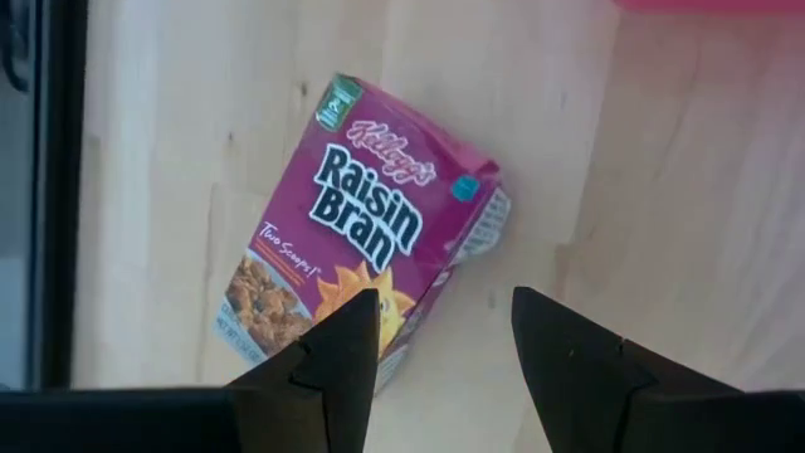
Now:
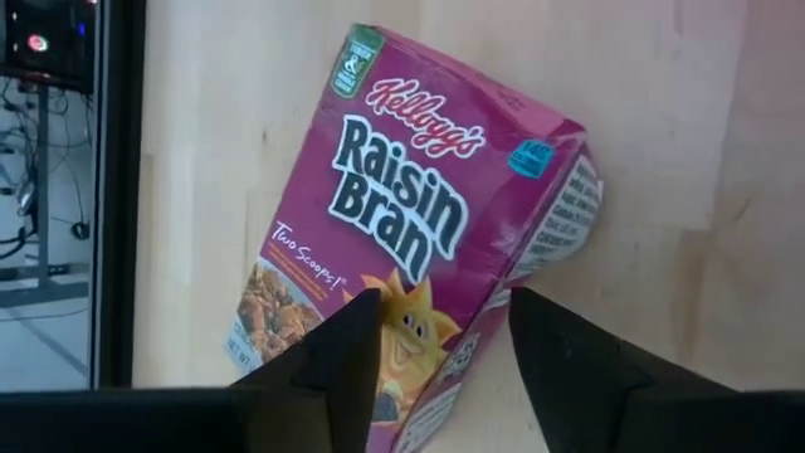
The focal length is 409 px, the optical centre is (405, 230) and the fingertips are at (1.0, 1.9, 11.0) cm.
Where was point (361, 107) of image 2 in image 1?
[342, 139]
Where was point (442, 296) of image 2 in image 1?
[400, 281]
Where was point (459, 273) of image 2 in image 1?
[414, 265]
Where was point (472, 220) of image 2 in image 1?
[425, 228]
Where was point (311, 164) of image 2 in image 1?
[296, 177]
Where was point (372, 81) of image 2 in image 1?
[352, 120]
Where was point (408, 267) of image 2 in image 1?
[374, 260]
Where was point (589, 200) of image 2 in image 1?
[500, 214]
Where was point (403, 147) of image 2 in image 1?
[375, 173]
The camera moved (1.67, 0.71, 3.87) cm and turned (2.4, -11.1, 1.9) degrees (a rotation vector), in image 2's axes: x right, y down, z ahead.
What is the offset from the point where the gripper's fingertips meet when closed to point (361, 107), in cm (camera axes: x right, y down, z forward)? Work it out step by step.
Same point in image 1: (342, 139)
Lens distortion: small
Without the rotation = (342, 139) rotated by (-2.4, 11.1, -1.9) degrees = (419, 159)
Shift in x = 419 − 361 = 58 px
Pixels from centre = 419 − 405 = 14 px
Depth = (focal length × move right − pixels from centre × move ahead) ÷ shift = (409 × 1.67 − 14 × 3.87) ÷ 58 = (683.03 − 54.18) ÷ 58 = 628.85 ÷ 58 = 10.8 cm
Right of the camera = (x − centre x) × depth ÷ focal length = (361 − 405) × 10.8 ÷ 409 = -1.2 cm
Down from the camera = (y − centre y) × depth ÷ focal length = (107 − 230) × 10.8 ÷ 409 = -3.2 cm
From the fingertips = (right, down, depth) − fingertips = (-1.2, -3.2, 10.8) − (1.0, 1.9, 11.0) = (-2.2, -5.1, -0.2) cm
Between the fingers? no
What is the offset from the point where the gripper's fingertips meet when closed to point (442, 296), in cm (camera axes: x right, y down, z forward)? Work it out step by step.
Same point in image 1: (400, 281)
Lens distortion: small
Without the rotation = (400, 281) rotated by (-2.4, 11.1, -1.9) degrees = (482, 298)
Shift in x = 482 − 442 = 40 px
Pixels from centre = 482 − 405 = 77 px
Depth = (focal length × move right − pixels from centre × move ahead) ÷ shift = (409 × 1.67 − 77 × 3.87) ÷ 40 = (683.03 − 297.99) ÷ 40 = 385.04 ÷ 40 = 9.6 cm
Right of the camera = (x − centre x) × depth ÷ focal length = (442 − 405) × 9.6 ÷ 409 = 0.9 cm
Down from the camera = (y − centre y) × depth ÷ focal length = (296 − 230) × 9.6 ÷ 409 = 1.5 cm
From the fingertips = (right, down, depth) − fingertips = (0.9, 1.5, 9.6) − (1.0, 1.9, 11.0) = (-0.1, -0.4, -1.4) cm
Between the fingers? yes
